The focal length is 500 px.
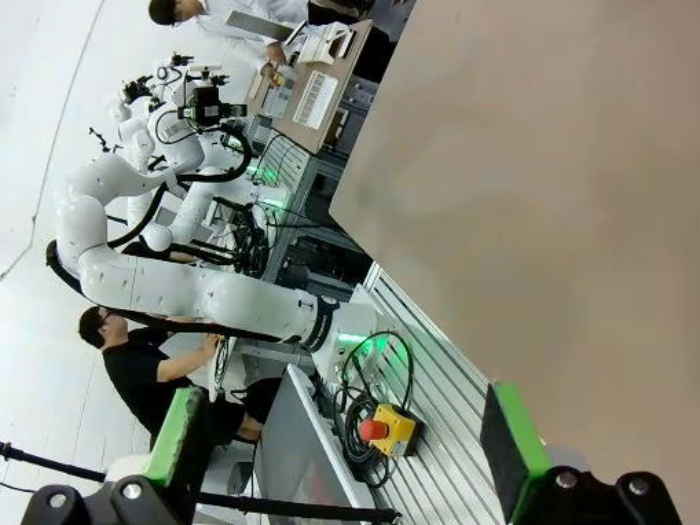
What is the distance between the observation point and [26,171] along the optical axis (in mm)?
3367

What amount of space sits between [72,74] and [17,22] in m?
0.677

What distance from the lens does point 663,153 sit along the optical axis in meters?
0.424

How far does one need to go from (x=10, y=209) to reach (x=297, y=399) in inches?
137.68

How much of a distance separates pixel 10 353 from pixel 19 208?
56.16 inches

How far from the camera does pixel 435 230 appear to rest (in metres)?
0.770

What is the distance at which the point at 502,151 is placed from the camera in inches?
26.30

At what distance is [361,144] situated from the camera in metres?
1.151

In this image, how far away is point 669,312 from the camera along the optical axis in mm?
384

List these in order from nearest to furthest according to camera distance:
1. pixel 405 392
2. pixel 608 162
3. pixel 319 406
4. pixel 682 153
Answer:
pixel 682 153, pixel 608 162, pixel 405 392, pixel 319 406

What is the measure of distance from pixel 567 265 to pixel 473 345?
16.6 cm

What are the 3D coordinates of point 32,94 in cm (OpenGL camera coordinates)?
(-247.4, 132.9, -317.7)

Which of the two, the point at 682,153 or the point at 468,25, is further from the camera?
the point at 468,25

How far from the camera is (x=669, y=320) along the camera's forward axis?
1.253ft

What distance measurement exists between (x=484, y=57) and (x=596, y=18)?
244 millimetres

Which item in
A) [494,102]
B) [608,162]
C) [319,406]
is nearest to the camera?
[608,162]

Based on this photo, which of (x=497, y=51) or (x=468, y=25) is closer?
(x=497, y=51)

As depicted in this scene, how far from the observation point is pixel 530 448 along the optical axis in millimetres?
103

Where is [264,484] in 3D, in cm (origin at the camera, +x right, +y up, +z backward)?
(-25.5, -67.9, -140.0)

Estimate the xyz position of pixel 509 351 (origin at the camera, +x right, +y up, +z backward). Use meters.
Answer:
(0.188, -0.104, -0.558)

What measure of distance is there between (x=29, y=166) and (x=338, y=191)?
340.4cm

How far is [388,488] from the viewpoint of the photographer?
2.999 feet

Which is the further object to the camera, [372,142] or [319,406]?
[319,406]
